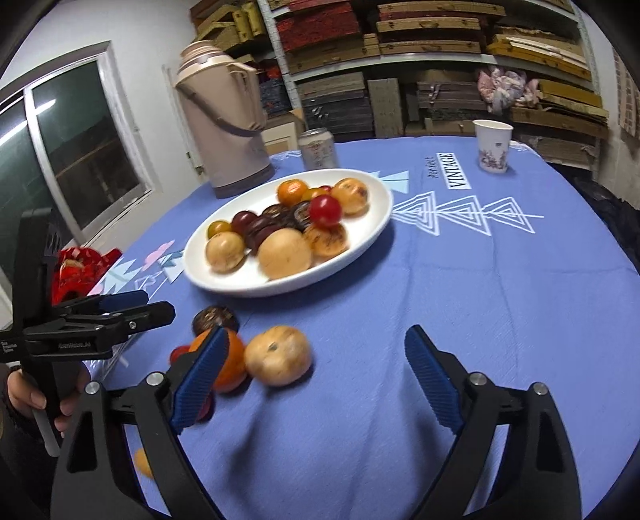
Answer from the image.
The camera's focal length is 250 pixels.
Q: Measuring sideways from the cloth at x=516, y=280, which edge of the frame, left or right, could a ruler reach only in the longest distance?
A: Left
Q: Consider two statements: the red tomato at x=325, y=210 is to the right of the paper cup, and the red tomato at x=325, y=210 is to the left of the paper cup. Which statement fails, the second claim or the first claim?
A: The first claim
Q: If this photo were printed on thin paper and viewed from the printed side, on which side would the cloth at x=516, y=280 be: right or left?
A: Right
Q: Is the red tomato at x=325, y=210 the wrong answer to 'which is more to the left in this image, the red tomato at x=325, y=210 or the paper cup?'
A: No
